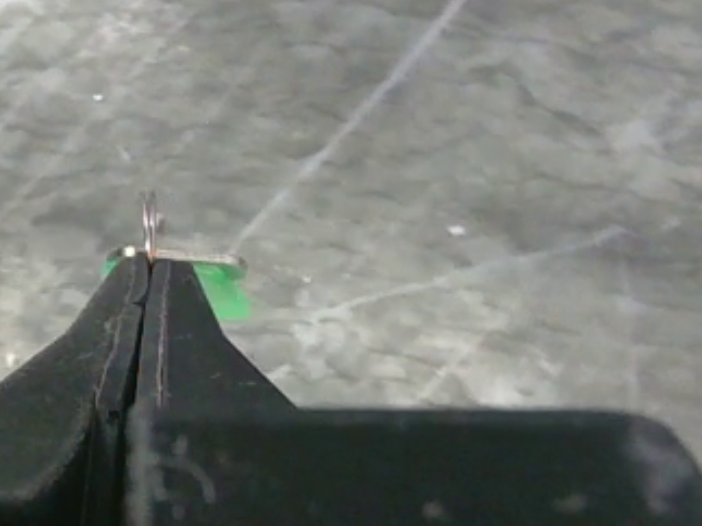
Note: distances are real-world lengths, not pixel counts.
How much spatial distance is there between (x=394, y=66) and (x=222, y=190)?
0.070 meters

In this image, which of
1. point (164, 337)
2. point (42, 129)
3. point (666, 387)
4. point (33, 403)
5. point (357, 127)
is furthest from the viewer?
point (42, 129)

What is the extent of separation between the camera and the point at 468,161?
30.0 cm

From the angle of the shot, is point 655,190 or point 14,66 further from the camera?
point 14,66

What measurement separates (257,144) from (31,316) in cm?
9.8

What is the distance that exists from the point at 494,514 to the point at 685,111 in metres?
0.280

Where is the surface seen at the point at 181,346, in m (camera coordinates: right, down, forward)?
(-0.019, 0.009, 0.102)

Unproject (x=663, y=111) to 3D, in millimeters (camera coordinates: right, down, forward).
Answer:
(91, -45, 294)

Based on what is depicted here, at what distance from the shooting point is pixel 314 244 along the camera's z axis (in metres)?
0.303

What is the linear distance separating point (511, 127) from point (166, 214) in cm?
11.5

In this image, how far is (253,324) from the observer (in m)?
0.301

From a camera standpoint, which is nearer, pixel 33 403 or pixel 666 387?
pixel 33 403

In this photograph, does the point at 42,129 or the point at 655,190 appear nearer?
the point at 655,190

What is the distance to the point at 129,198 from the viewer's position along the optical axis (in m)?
0.318

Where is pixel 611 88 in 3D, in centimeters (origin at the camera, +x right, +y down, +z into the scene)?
(7.7, -5.4, 29.7)

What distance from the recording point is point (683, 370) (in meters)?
0.278

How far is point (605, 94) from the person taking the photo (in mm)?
297

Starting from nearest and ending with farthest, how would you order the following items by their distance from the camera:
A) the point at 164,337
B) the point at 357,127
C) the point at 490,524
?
the point at 490,524 → the point at 164,337 → the point at 357,127

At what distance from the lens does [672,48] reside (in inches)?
11.69

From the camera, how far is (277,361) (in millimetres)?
298

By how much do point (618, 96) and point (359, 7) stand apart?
8.7cm

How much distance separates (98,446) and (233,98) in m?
0.254

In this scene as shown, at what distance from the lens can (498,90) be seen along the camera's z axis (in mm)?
304
